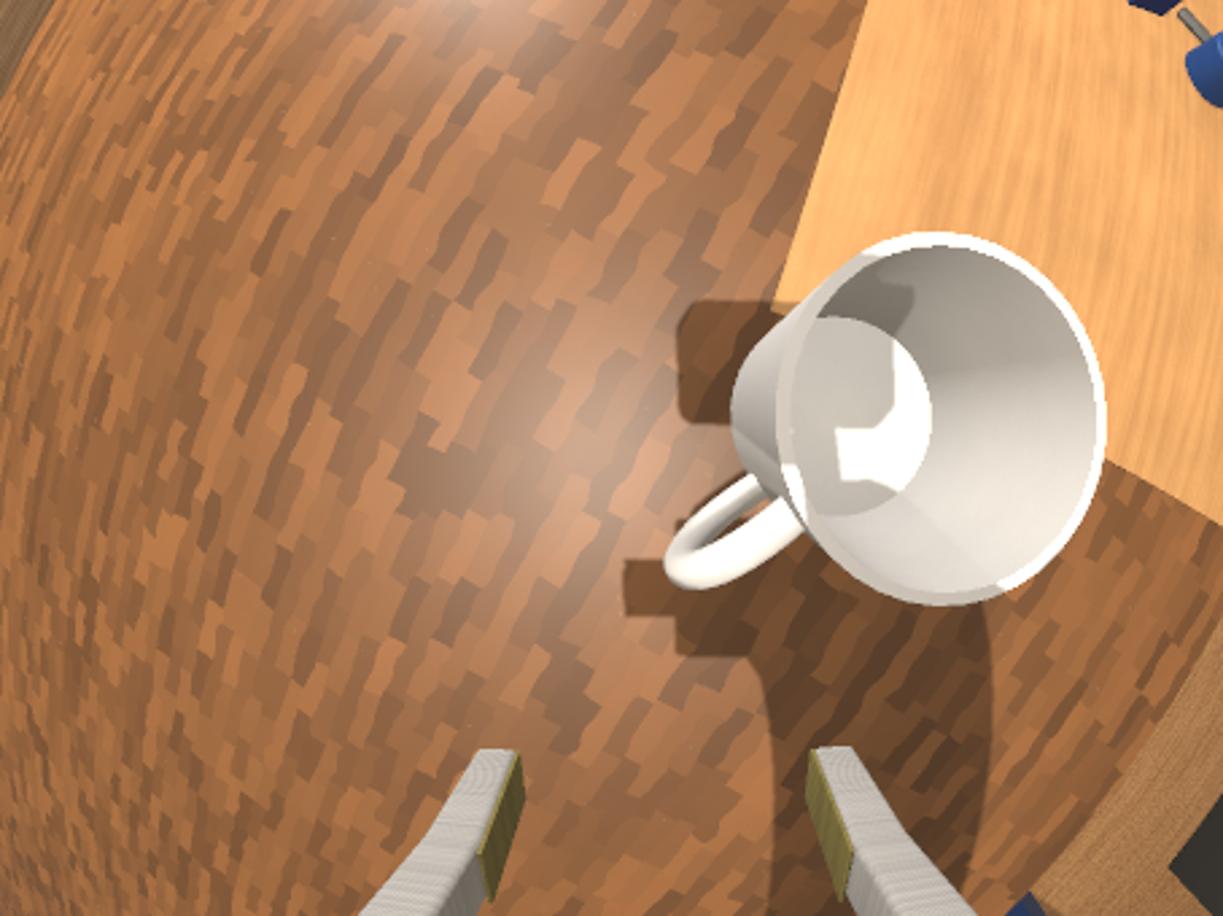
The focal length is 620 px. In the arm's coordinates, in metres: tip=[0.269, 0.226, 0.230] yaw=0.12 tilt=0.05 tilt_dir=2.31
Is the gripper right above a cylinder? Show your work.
Cylinder: at (1205, 79)
Going straight down, the gripper lands at: (673, 592)
Error right in the picture ≈ 0.284 m
Error up in the picture ≈ 0.263 m
Picture right, in the arm's axes = (cos(yaw), sin(yaw)) = (cos(0.12), sin(0.12)) = (0.993, 0.120)
Picture up, in the arm's axes = (-sin(yaw), cos(yaw)) = (-0.120, 0.993)
Move = error right × picture right + error up × picture up = 0.284 × (0.993, 0.120) + 0.263 × (-0.120, 0.993) = (0.250, 0.295) m
New position = tip + move = (0.269, 0.226) + (0.250, 0.295) = (0.519, 0.521) m
Distance to move = √(0.250² + 0.295²) = 0.387 m
Lined up (within 0.02 m)? 0.387 ≥ 0.02, so no
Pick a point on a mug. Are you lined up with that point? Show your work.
Mug: at (911, 427)
Going straight down, the gripper lands at: (673, 592)
Error right in the picture ≈ 0.091 m
Error up in the picture ≈ 0.065 m
Picture right, in the arm's axes = (cos(yaw), sin(yaw)) = (cos(0.12), sin(0.12)) = (0.993, 0.120)
Picture up, in the arm's axes = (-sin(yaw), cos(yaw)) = (-0.120, 0.993)
Move = error right × picture right + error up × picture up = 0.091 × (0.993, 0.120) + 0.065 × (-0.120, 0.993) = (0.083, 0.075) m
New position = tip + move = (0.269, 0.226) + (0.083, 0.075) = (0.352, 0.301) m
Distance to move = √(0.083² + 0.075²) = 0.112 m
Lined up (within 0.02 m)? 0.112 ≥ 0.02, so no
